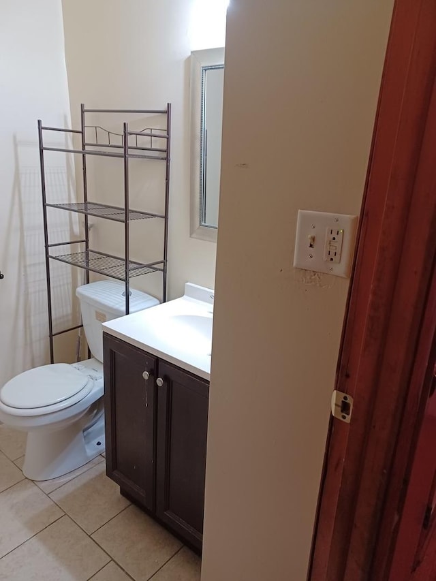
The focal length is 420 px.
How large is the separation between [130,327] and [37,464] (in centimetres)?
88

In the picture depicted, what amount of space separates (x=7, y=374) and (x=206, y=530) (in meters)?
1.57

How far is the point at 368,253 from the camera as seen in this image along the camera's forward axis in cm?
67

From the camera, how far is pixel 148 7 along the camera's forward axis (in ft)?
5.68

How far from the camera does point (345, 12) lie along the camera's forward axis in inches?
27.0

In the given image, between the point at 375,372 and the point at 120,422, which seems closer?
the point at 375,372

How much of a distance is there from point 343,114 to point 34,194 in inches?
73.2

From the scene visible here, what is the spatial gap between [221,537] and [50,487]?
3.63ft

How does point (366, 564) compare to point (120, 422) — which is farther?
point (120, 422)

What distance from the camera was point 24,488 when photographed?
188 cm

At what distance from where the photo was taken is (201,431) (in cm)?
136

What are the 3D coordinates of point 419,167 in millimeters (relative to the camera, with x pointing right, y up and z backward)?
(256, 156, -540)

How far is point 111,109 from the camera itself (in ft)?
6.57

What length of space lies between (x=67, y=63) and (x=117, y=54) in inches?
15.5

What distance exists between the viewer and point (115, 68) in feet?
6.33

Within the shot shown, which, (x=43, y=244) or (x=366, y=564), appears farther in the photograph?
(x=43, y=244)

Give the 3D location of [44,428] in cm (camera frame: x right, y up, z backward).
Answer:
(-72, -58, -178)

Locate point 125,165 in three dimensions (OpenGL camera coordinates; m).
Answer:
(-0.38, 0.51, -1.71)

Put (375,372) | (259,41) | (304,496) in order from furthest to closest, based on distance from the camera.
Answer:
(304,496) → (259,41) → (375,372)

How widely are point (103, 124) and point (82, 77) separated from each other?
262 mm

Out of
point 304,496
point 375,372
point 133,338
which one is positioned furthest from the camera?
point 133,338

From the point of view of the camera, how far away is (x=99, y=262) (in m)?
2.24

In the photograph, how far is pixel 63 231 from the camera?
2.35 meters
